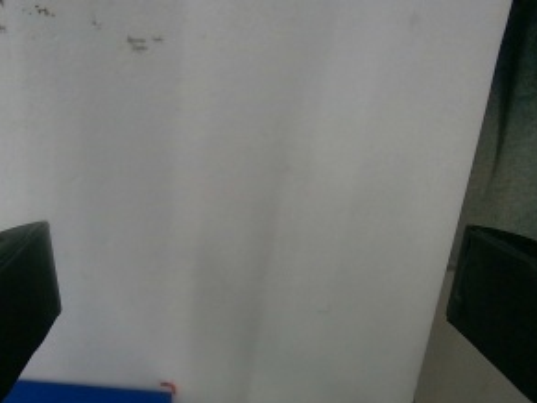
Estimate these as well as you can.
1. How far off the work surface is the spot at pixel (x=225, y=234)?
It's 0.0 centimeters up.
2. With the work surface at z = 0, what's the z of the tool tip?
The drop is 8.9 centimeters.
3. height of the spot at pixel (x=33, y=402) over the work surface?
It's 1.6 centimeters up.
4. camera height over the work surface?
The camera is at 19.6 centimeters.
